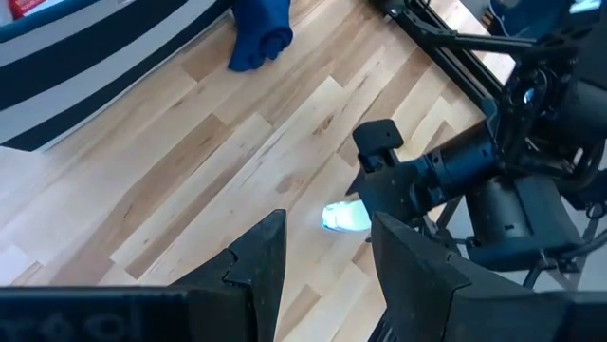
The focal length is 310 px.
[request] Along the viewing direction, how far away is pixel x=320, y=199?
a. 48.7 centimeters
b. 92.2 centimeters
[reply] a. 48.7 centimeters
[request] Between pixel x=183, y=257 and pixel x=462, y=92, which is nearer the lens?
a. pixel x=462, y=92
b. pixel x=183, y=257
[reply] b. pixel x=183, y=257
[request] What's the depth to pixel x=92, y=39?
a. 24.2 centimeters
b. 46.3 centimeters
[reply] a. 24.2 centimeters
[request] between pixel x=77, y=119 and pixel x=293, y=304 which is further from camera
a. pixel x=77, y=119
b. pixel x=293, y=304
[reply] b. pixel x=293, y=304
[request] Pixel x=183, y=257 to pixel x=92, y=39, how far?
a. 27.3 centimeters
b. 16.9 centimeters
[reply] a. 27.3 centimeters
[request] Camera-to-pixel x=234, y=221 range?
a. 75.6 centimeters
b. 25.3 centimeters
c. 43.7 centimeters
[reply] c. 43.7 centimeters
